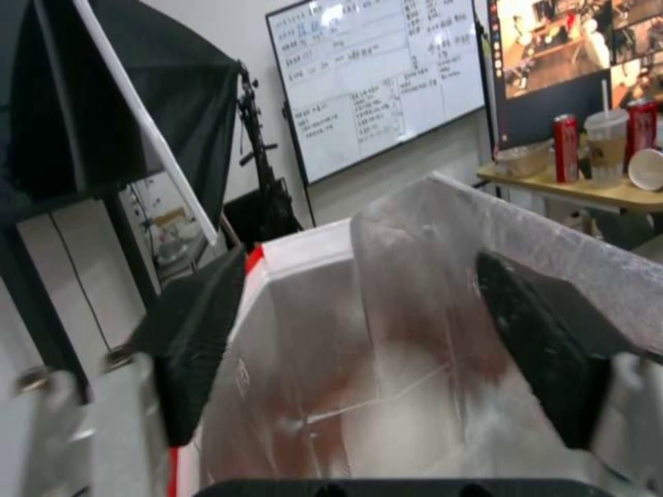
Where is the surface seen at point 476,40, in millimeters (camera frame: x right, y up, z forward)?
(1041, 1127, 2382)

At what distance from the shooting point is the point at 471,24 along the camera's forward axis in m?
2.347

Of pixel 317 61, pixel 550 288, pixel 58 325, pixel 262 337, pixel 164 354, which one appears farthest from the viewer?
pixel 317 61

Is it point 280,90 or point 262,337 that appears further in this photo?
point 280,90

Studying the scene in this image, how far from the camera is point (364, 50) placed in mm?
2234

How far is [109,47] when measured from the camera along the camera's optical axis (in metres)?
0.890

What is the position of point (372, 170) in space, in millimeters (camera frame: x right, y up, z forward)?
(319, 468, 2635)

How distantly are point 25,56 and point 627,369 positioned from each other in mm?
1007

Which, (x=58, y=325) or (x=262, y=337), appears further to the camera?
(x=58, y=325)

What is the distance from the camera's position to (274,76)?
91.37 inches

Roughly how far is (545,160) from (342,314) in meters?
1.097

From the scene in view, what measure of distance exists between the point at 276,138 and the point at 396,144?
0.870 metres

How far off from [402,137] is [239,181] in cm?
121.2

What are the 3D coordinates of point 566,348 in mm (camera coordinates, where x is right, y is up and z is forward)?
(60, -19, 84)

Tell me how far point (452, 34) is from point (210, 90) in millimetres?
1888

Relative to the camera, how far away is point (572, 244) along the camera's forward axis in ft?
0.751

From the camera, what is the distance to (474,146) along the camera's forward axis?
9.100 ft

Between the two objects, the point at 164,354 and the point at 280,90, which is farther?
the point at 280,90

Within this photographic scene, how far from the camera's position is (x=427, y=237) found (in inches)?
13.98

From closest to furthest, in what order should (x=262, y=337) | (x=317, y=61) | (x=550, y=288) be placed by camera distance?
(x=550, y=288) → (x=262, y=337) → (x=317, y=61)

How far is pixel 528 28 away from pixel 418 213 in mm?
954

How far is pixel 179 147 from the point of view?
1.052 metres

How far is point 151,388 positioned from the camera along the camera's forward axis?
3.03 inches
